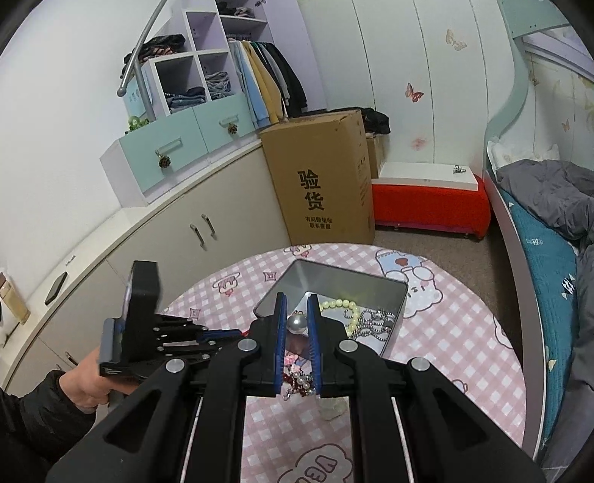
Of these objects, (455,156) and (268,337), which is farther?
(455,156)

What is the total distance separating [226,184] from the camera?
0.960 m

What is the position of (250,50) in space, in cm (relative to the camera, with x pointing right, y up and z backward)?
(-25.6, 106.2, -96.3)

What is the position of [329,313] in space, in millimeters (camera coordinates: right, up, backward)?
(41, -93, -289)

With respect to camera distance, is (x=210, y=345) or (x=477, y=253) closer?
(x=210, y=345)

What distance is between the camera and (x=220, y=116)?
96.8 cm

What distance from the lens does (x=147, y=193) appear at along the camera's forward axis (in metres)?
0.750

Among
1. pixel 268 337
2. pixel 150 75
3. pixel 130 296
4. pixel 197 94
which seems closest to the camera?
pixel 268 337

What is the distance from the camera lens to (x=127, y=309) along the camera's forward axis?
0.146 m

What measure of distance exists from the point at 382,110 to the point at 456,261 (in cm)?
106.1

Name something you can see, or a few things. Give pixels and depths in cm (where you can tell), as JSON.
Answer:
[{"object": "large pearl", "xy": [298, 323], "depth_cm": 12.9}, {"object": "red bench", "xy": [429, 204], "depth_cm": 120.4}, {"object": "silver chain", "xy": [372, 323]}, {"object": "pale green bead string", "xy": [343, 305]}, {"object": "bed", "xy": [542, 231]}, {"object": "tin box", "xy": [292, 276], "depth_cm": 29.1}]

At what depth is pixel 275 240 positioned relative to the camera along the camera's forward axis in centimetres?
131.3

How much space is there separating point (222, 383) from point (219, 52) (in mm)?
1359

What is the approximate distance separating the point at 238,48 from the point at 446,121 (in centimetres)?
131.8

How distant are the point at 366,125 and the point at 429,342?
4.085 feet

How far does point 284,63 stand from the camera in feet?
3.840

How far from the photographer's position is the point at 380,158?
1336 millimetres

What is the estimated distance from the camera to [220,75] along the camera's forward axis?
966mm
